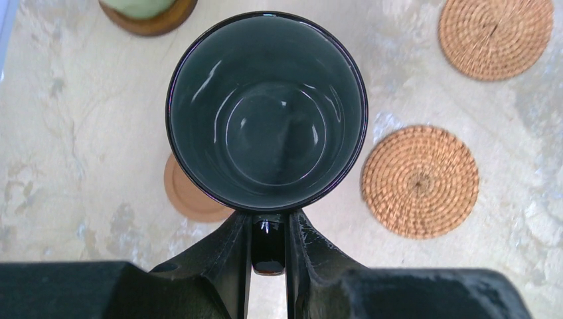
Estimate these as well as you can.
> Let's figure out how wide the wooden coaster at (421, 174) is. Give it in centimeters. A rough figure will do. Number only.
11
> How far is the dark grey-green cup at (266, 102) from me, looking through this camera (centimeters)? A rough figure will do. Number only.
16
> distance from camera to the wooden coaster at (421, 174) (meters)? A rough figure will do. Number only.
0.27
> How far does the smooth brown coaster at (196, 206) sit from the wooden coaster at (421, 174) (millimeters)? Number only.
224
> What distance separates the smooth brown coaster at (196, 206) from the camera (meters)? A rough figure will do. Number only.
0.29
